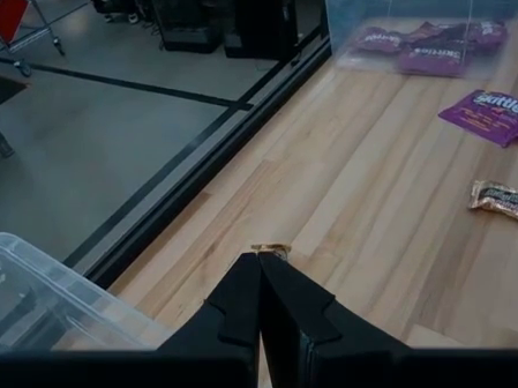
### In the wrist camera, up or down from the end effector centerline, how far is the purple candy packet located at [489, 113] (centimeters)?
up: 1.2

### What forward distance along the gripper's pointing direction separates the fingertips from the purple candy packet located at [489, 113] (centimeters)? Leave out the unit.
31.6

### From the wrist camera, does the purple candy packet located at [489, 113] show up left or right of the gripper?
right

